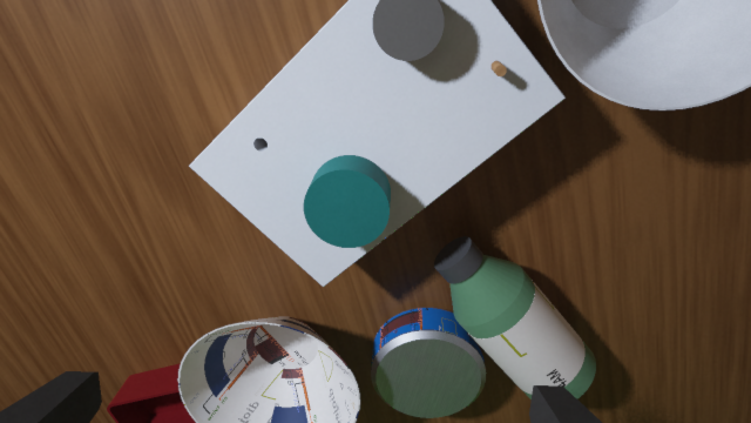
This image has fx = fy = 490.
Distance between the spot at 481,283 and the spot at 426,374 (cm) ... 9.2
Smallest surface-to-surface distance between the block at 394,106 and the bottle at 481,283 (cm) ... 4.5
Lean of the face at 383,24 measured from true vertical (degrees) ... 90
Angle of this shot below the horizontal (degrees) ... 64
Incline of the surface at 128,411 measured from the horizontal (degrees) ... 90
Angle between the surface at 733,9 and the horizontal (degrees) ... 63
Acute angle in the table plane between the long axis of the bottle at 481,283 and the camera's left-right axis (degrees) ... 49
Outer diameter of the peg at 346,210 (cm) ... 4.6
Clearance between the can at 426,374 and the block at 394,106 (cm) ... 7.2
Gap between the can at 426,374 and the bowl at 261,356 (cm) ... 2.0
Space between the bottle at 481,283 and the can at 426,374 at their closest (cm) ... 0.5
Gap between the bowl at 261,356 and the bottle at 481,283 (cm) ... 7.9
